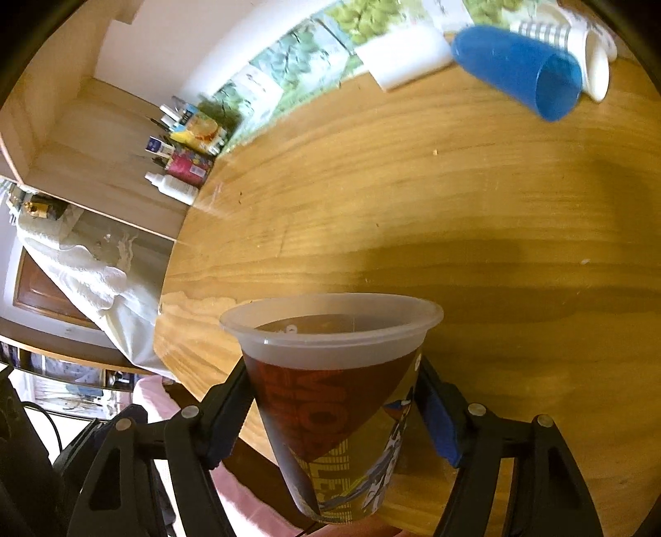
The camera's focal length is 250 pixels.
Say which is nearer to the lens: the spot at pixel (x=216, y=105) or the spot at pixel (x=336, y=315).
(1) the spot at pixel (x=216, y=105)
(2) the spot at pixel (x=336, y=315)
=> (2)
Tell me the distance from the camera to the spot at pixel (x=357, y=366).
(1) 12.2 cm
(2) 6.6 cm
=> (2)
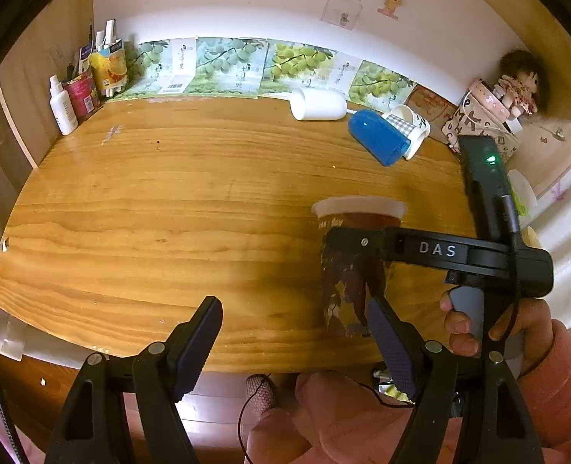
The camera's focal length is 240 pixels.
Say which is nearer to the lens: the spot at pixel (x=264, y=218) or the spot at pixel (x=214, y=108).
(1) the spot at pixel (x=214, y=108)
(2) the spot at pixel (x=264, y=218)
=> (2)
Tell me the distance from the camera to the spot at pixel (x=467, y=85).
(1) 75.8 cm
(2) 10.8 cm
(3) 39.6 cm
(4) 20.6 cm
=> (3)
